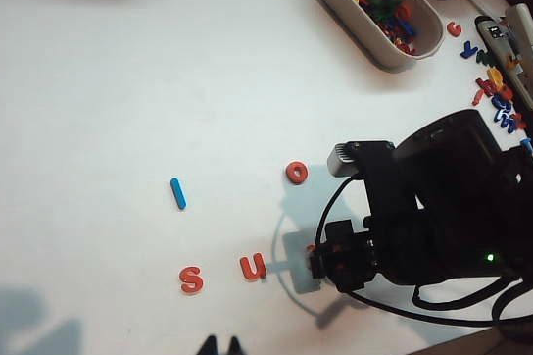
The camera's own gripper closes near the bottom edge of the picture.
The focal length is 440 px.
Question: Work out how far the gripper fingertips are from the tiny blue magnet located at <174, 183>. Report lengths in centimetres.
Answer: 35.4 cm

